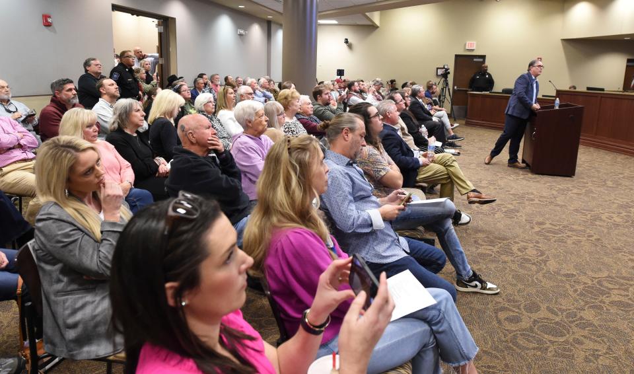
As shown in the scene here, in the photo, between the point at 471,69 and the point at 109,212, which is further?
the point at 471,69

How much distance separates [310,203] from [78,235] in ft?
2.70

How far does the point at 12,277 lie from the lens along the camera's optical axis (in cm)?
207

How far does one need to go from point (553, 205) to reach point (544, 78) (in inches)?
447

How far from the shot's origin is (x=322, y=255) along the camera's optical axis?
1563mm

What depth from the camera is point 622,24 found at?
1185 cm

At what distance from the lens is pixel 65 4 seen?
738cm

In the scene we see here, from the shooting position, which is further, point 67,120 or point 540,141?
point 540,141

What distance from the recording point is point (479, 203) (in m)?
4.48

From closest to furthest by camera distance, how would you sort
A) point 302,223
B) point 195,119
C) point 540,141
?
point 302,223 → point 195,119 → point 540,141

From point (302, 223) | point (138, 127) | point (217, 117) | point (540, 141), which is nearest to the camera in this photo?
point (302, 223)

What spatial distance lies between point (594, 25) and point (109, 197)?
14.7 metres

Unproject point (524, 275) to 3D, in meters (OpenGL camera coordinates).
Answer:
(1.50, -0.64, -3.42)

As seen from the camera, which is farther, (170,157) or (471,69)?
(471,69)

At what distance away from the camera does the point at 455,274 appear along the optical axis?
3434mm

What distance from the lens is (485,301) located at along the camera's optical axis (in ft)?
9.98

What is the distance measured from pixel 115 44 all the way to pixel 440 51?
34.3 feet

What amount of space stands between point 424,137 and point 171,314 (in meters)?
5.62

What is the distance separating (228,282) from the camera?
940 mm

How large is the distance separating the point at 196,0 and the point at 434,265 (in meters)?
10.5

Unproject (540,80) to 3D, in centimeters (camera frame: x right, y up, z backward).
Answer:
(710, 339, -1505)

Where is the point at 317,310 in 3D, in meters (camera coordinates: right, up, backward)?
(0.00, -0.32, -1.23)

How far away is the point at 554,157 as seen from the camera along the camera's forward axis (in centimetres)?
668
